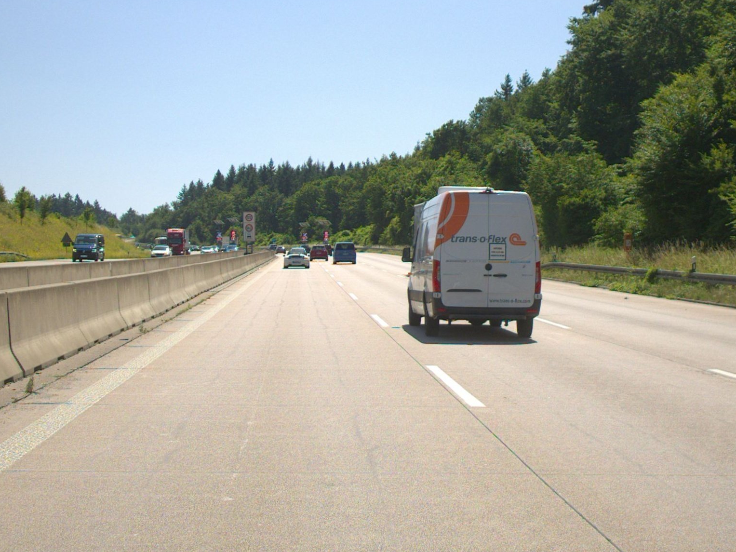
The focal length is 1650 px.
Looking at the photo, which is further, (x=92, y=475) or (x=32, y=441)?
(x=32, y=441)

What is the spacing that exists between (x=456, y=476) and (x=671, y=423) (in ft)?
15.2

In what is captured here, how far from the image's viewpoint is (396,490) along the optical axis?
36.5 ft

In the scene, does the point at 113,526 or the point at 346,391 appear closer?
the point at 113,526

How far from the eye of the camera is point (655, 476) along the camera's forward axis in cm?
1199

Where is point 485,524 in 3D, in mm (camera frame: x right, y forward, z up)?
(702, 9882, -1474)

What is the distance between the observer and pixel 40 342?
2049cm

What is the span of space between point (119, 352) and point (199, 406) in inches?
342

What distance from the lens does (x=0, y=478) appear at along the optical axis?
1152 cm

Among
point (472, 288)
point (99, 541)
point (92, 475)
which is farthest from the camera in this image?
point (472, 288)

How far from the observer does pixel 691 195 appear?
75905 millimetres

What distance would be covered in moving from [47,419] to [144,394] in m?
2.92

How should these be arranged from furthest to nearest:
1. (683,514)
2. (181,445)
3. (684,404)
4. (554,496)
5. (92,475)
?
(684,404)
(181,445)
(92,475)
(554,496)
(683,514)

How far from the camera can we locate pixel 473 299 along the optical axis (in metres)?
27.2

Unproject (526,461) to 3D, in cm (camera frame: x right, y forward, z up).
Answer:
(122, 1273, -142)

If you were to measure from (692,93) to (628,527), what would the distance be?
221 feet

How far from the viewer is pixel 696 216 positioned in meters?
73.9

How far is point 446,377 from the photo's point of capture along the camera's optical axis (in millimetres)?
20742

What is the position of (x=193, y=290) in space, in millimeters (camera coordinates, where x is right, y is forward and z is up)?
(-4931, 46693, -421)

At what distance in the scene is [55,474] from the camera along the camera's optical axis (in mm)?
11765

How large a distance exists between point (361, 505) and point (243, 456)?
2.60 meters

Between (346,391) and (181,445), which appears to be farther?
(346,391)

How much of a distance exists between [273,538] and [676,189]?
68.8 m
